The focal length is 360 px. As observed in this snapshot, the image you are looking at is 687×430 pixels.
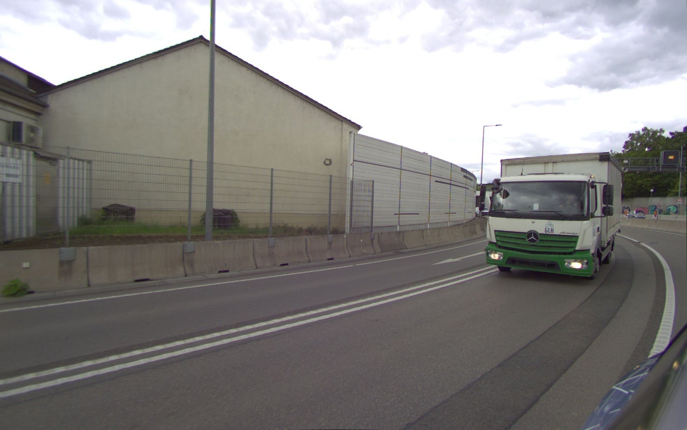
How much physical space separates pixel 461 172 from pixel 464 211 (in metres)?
3.35

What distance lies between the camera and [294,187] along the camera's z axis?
1727 cm

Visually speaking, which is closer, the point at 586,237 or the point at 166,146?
the point at 586,237

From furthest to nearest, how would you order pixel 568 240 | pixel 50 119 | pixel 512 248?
pixel 50 119 > pixel 512 248 > pixel 568 240

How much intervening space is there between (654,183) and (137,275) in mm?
88896

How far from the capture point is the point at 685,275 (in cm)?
859

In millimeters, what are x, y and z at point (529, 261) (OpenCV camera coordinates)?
(4654, 1195, 8679)

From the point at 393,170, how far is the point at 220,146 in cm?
839

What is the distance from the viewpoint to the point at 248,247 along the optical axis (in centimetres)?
1033

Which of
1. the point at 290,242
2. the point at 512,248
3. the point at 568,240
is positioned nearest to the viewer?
the point at 568,240

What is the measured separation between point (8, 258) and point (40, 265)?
510 mm

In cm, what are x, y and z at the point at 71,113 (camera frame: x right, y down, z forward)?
(-1168, -408, 1553)

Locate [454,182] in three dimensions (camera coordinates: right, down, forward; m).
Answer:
(8.30, -1.92, 25.47)

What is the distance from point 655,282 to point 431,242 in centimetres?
1053

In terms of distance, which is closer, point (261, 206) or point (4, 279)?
point (4, 279)

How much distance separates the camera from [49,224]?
423 inches

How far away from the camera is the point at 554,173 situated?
8.38 meters

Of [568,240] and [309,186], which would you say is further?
[309,186]

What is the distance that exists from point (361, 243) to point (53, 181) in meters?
10.3

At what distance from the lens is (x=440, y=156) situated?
22706mm

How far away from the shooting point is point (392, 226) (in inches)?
707

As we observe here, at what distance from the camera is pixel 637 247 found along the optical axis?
15139mm

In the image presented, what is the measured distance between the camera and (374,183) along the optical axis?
14.5 m
